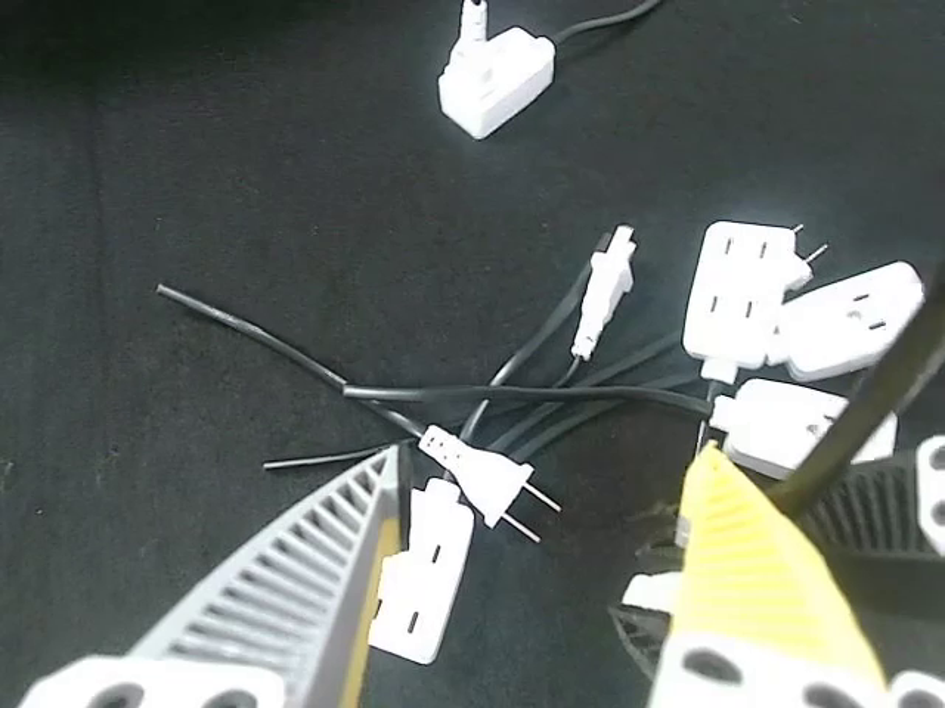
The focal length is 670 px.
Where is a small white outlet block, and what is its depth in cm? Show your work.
Pixel: (421, 577)
Edge pixels: (397, 653), (449, 483)
Apparent size = √((449 − 397)² + (653 − 483)²) = 178 px
True size ≈ 5.6 cm
Depth = focal length × true size ÷ apparent size = 670 × 5.6 ÷ 178 = 21.1 cm
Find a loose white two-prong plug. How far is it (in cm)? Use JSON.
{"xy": [480, 475], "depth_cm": 23.2}
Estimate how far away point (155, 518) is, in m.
0.247
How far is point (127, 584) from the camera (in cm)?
23.8
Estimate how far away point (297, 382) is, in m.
0.265
